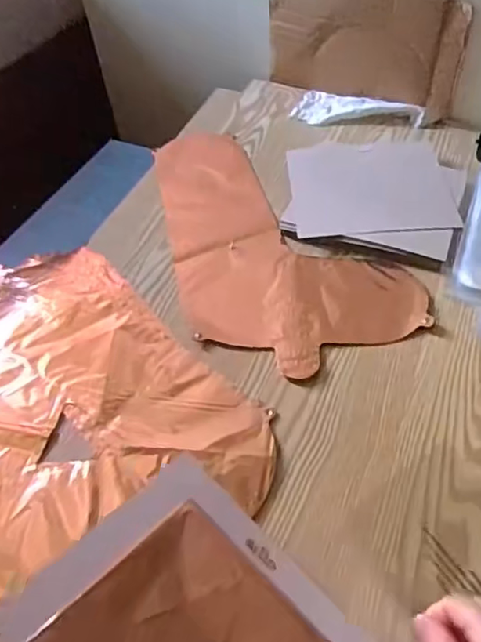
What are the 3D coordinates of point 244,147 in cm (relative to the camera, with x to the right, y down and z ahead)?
(0.5, -24.6, 80.8)

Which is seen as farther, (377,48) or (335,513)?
(377,48)

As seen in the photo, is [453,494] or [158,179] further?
[158,179]

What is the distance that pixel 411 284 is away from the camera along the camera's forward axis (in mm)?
627

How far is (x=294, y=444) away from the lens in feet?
1.732

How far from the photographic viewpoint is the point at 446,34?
73.7 cm

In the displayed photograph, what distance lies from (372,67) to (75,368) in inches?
23.53

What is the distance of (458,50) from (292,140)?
25.7 cm

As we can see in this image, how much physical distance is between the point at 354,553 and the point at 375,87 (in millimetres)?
663

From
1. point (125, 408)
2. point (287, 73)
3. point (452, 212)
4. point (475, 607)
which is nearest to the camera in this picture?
point (475, 607)

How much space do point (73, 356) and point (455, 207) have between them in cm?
47.2

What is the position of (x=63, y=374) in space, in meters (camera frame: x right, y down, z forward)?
(-0.174, 0.051, 0.594)

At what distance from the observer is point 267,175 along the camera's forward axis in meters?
0.772

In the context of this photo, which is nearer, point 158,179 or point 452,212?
point 452,212

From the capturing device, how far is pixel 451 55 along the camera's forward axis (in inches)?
29.68

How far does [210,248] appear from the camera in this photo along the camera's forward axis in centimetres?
69.1

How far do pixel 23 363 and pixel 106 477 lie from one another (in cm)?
16.6

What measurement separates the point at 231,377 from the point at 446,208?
0.344 metres

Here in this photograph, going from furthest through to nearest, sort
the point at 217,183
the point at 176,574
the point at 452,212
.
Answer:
the point at 217,183
the point at 452,212
the point at 176,574

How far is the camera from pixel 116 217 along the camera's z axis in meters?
0.733

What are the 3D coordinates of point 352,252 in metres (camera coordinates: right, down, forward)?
(0.130, -0.080, 0.665)

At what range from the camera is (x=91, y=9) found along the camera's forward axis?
1.007 m

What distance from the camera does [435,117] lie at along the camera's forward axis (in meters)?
0.820
